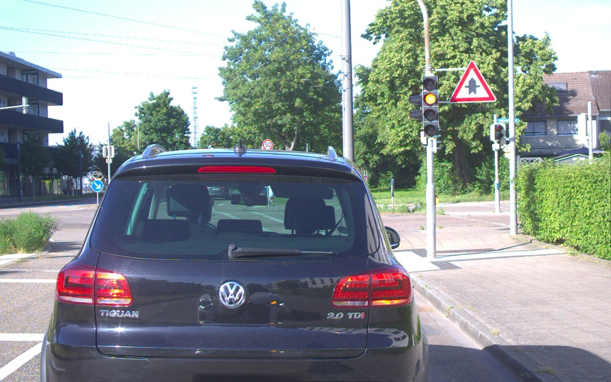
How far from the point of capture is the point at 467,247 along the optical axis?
21924mm

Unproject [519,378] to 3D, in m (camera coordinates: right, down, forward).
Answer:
(1.69, 1.49, 8.53)

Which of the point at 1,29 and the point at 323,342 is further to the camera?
the point at 1,29

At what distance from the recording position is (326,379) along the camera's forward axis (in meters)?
4.67

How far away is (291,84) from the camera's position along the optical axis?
66.3 metres

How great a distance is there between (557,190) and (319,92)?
4716cm

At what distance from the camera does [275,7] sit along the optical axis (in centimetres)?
6780

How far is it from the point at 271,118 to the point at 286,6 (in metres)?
7.41

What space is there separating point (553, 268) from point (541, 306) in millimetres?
4804

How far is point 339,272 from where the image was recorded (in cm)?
471

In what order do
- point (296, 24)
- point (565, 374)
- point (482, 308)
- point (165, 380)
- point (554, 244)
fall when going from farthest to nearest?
point (296, 24), point (554, 244), point (482, 308), point (565, 374), point (165, 380)

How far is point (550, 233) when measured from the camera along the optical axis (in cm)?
2178

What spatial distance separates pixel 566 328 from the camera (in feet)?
33.9

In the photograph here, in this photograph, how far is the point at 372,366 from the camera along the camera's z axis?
4.71 metres

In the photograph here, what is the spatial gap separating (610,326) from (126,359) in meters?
6.77

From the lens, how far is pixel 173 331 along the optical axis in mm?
4712

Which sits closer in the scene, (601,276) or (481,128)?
(601,276)

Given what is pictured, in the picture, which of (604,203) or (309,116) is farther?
(309,116)

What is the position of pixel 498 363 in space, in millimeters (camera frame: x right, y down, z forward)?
(1674, 1498, 9345)

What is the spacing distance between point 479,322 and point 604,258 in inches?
292

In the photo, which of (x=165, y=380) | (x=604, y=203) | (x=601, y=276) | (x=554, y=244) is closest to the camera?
(x=165, y=380)

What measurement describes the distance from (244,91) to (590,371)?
59319 millimetres

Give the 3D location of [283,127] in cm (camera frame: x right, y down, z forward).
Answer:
(-127, -375, 6875)
